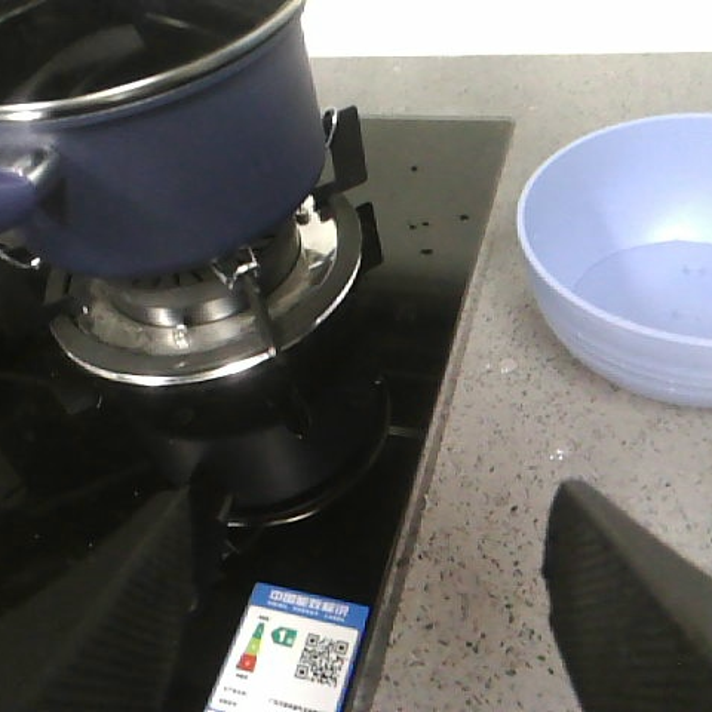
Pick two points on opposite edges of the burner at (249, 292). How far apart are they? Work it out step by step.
True size ≈ 16.2 cm
Edge pixels: (63, 348), (360, 260)
Apparent size = √((360 − 63)² + (348 − 260)²) = 310 px
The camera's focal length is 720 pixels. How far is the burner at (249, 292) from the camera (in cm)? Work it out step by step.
Depth = focal length × true size ÷ apparent size = 720 × 16.2 ÷ 310 = 37.6 cm
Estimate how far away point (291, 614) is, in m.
0.27
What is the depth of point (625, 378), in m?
0.28
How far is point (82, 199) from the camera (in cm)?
29.0
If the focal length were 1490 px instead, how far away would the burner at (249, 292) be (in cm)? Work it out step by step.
Depth = focal length × true size ÷ apparent size = 1490 × 16.2 ÷ 310 = 77.9 cm
